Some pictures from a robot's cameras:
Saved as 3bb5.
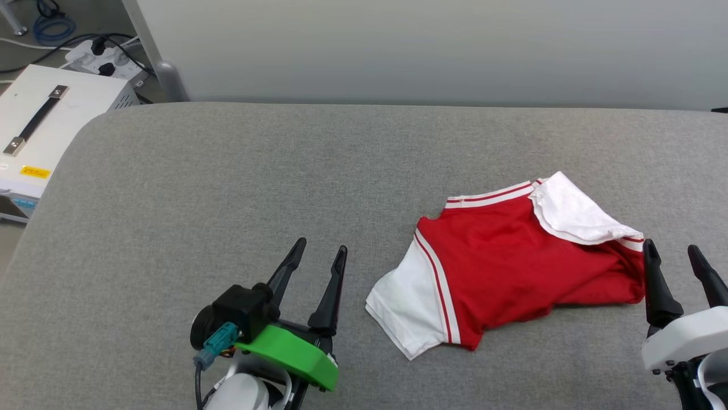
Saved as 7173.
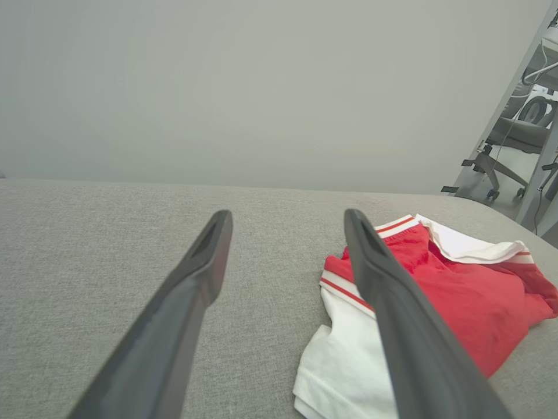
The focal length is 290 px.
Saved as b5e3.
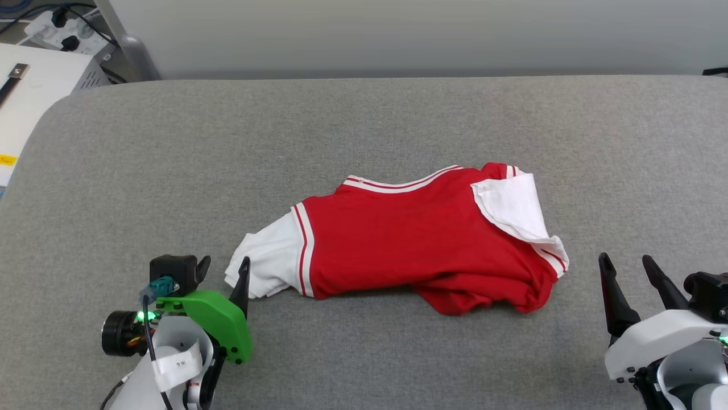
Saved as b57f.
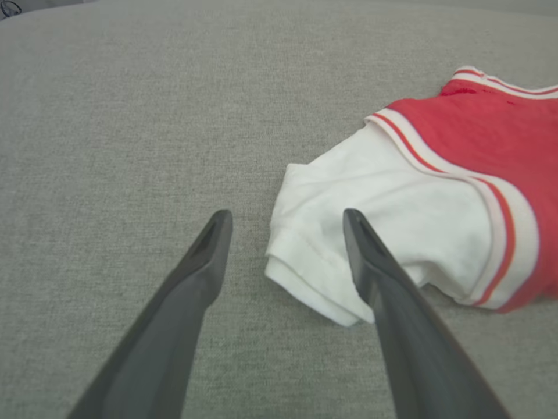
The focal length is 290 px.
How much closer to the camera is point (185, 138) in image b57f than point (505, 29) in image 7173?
18 in
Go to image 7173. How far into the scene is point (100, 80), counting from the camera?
~20 in
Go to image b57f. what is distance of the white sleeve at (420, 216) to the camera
~5 in
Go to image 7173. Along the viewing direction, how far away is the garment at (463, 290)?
~10 in
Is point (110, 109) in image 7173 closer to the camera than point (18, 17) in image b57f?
Nope
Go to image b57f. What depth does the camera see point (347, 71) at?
~8 in
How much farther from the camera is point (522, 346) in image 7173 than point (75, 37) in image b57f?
2 in
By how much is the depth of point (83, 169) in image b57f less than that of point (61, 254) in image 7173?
4 in
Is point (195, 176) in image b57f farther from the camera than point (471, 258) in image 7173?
Nope
